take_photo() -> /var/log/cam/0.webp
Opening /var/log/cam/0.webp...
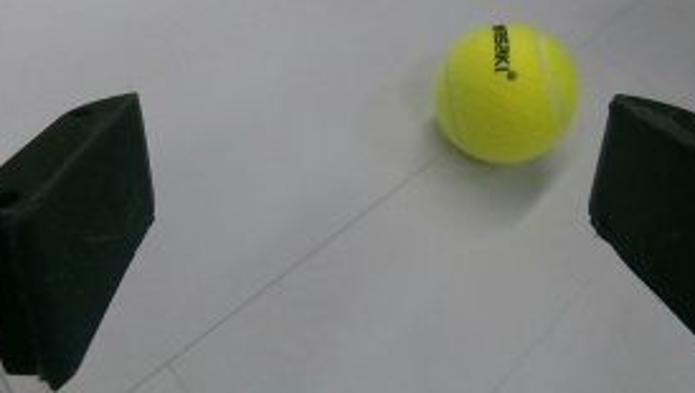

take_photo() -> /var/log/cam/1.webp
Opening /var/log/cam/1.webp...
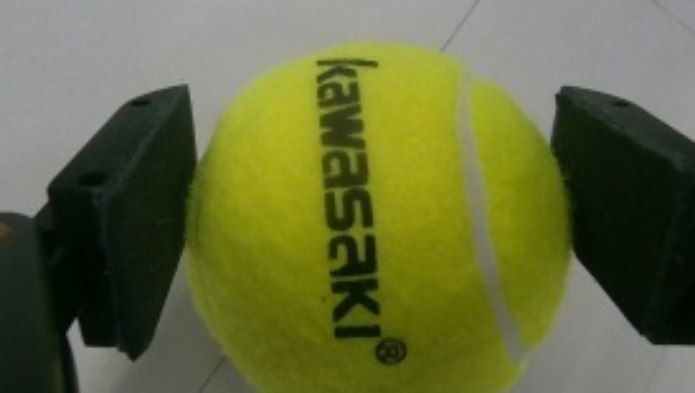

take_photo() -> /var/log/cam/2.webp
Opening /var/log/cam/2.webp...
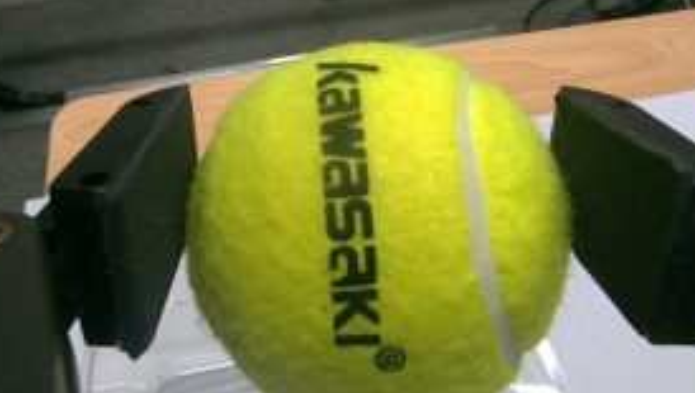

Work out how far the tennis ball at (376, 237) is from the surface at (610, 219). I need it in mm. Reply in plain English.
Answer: The straight-line distance between the tennis ball at (376, 237) and the surface at (610, 219) is 48 mm.
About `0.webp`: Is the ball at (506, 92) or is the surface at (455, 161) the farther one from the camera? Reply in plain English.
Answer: Between the ball at (506, 92) and the surface at (455, 161), the more distant from the lens is the surface at (455, 161).
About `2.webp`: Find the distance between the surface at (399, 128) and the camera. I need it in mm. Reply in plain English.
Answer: The surface at (399, 128) lies at roughly 68 mm from the camera.
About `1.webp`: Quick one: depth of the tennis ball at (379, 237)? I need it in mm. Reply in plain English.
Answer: Seen from the camera, the tennis ball at (379, 237) lies at a depth of 63 mm.
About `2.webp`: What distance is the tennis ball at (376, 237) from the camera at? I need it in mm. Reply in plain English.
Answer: The tennis ball at (376, 237) lies at roughly 64 mm from the camera.
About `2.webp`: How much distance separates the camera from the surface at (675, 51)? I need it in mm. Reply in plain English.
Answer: The camera is separated from the surface at (675, 51) by 439 mm.
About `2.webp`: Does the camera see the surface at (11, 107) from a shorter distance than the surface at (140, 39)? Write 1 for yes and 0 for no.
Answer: 1
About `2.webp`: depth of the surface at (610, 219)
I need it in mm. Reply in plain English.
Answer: The range from the camera to the surface at (610, 219) is 91 mm.
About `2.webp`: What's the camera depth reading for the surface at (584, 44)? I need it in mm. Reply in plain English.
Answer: The depth of the surface at (584, 44) is 441 mm.
